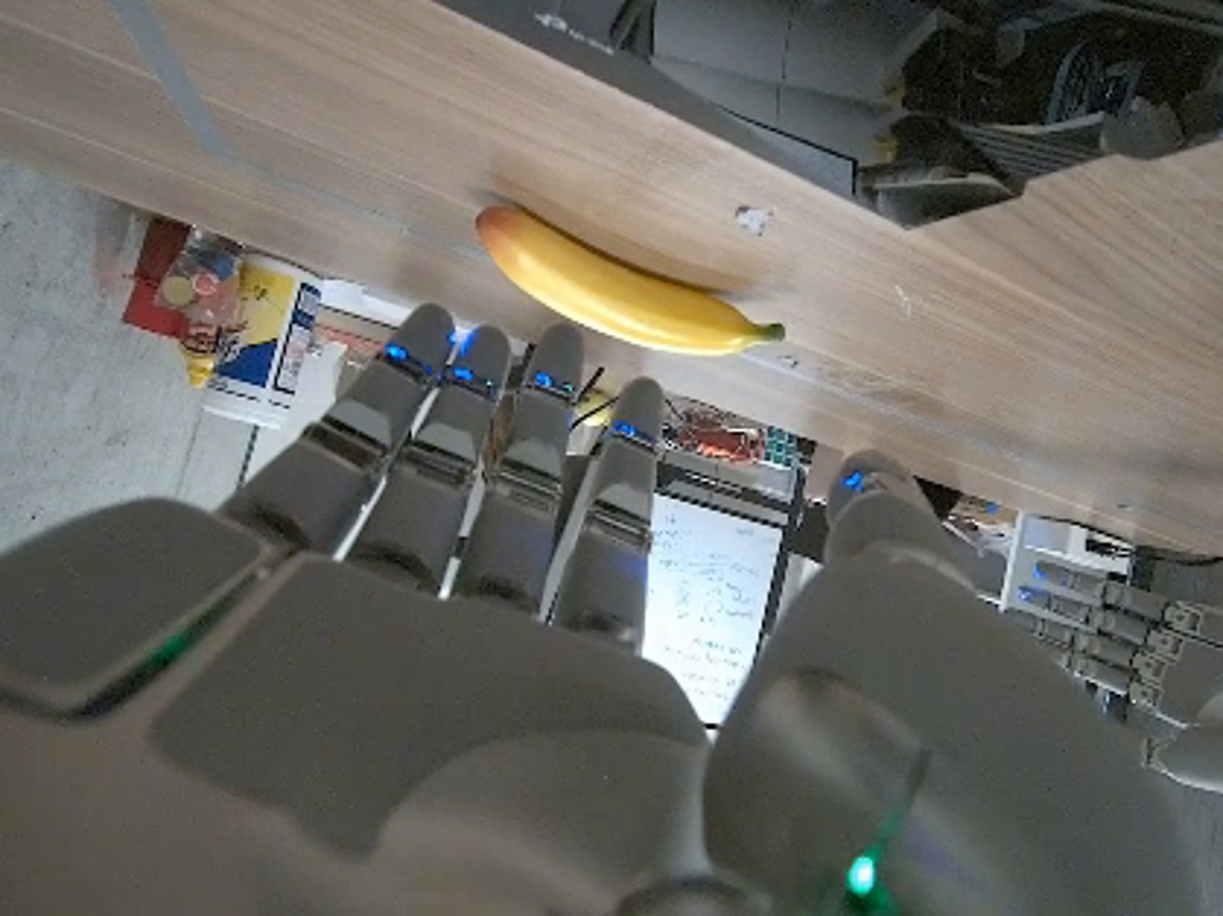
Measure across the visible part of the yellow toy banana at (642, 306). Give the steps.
Real size ≈ 16.7 cm
Edges: (480, 235), (739, 349)
Size in pixels = sqrt((739 - 480)^2 + (349 - 235)^2) = 283 px
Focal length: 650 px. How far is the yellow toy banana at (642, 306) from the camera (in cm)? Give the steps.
Distance = focal length * real size / size in pixels = 650 * 16.7 / 283 = 38.4 cm
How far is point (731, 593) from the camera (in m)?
2.573
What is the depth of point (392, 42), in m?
0.237
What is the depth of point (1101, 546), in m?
0.992
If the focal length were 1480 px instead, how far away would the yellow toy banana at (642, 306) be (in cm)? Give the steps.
Distance = focal length * real size / size in pixels = 1480 * 16.7 / 283 = 87.3 cm
